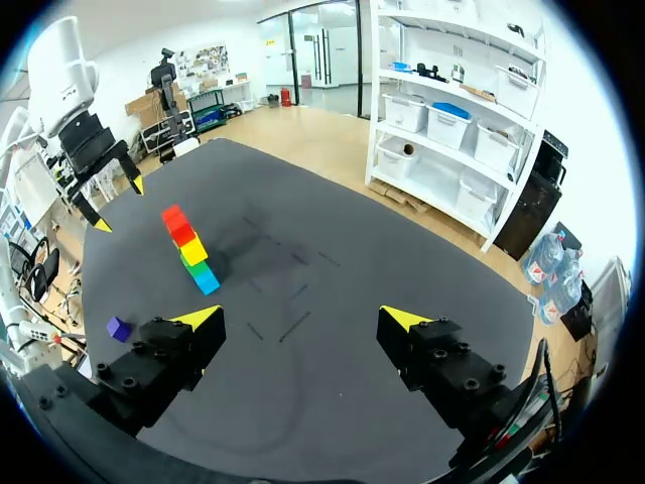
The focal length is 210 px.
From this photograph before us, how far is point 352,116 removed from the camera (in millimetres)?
3096

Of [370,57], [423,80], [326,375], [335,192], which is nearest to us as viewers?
[326,375]

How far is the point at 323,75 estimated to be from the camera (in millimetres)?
3084

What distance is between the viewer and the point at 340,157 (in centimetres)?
206.7

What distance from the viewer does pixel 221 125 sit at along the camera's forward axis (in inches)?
126.66

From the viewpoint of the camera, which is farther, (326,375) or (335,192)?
(335,192)

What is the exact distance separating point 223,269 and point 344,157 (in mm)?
1984

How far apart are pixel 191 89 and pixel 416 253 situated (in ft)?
14.611

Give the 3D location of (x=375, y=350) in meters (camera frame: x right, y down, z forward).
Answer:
(0.085, 0.148, 0.236)

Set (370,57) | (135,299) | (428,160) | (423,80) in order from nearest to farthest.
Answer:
(135,299), (423,80), (428,160), (370,57)

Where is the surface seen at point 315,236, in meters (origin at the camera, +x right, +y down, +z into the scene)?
(0.012, 0.002, 0.380)

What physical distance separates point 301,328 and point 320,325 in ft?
0.085

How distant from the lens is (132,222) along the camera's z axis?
1.487 feet

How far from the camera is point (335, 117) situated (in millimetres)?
3029

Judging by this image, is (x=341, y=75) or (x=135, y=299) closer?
(x=135, y=299)

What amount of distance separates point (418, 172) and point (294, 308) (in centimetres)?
160.2

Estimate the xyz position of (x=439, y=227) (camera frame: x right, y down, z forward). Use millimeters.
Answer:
(936, -56, 1328)

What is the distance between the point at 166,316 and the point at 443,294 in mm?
447

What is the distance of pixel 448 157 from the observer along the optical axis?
4.558ft

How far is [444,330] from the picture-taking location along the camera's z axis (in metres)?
0.066

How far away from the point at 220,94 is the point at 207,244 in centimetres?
425.0

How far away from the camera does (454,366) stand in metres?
0.048

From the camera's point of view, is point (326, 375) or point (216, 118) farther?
point (216, 118)
